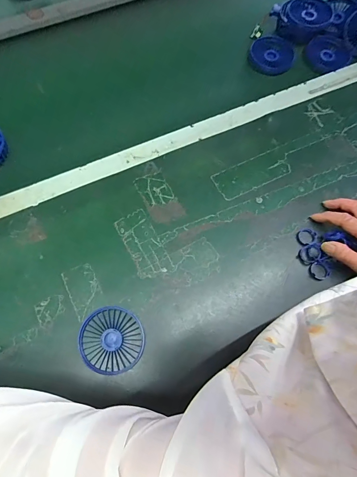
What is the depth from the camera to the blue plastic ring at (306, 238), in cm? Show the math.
Opposite edges: (295, 237), (317, 237)
True size parallel to the image plane ≈ 3.4 cm
Size in the image = 317 − 295 = 22 px
Focal length ≈ 300 px
Depth = focal length × true size ÷ size in the image = 300 × 3.4 ÷ 22 = 46.4 cm
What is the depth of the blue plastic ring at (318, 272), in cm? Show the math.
Opposite edges: (308, 271), (330, 271)
True size parallel to the image plane ≈ 3.3 cm
Size in the image = 330 − 308 = 22 px
Depth = focal length × true size ÷ size in the image = 300 × 3.3 ÷ 22 = 45.0 cm
